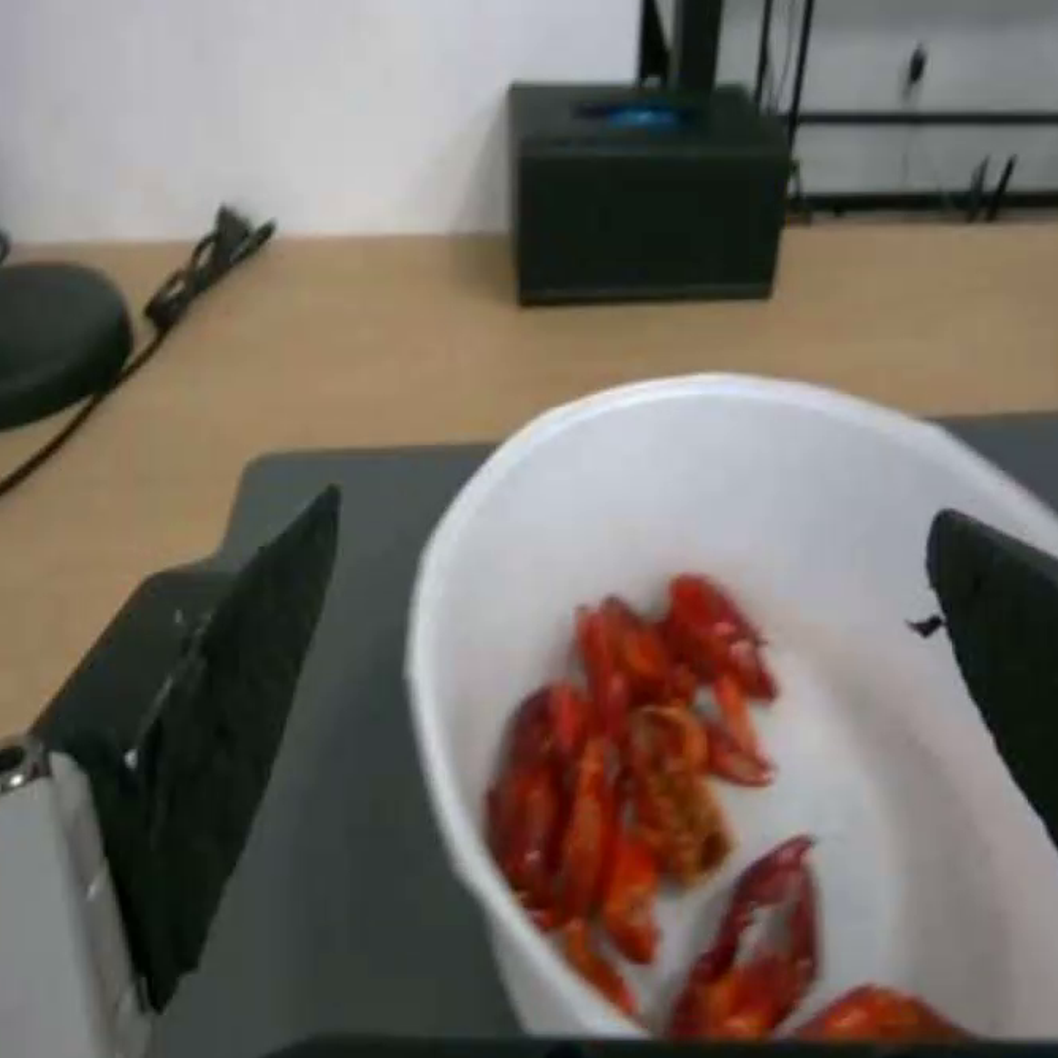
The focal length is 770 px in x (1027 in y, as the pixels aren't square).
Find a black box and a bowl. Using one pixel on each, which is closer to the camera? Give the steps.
Black box: pixel (648, 190), depth ≈ 56.1 cm
Bowl: pixel (795, 491), depth ≈ 33.3 cm
Compare the depths: 33.3 < 56.1
Answer: bowl
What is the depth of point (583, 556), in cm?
33.4
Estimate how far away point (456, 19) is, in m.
0.623
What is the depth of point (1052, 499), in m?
0.431
